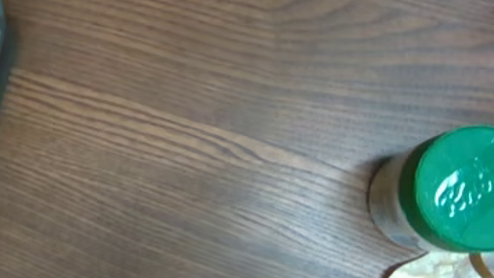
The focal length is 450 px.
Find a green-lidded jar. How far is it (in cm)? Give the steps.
Pixel: (458, 195)
Endpoints: (459, 129), (459, 250)
Span in the image = 250 - 129 = 121 px
True span: about 6.1 cm
Distance = focal length * true span / span in the image = 450 * 6.1 / 121 = 22.7 cm
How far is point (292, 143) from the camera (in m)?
0.323
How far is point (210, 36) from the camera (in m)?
0.339
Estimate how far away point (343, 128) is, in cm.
32.0
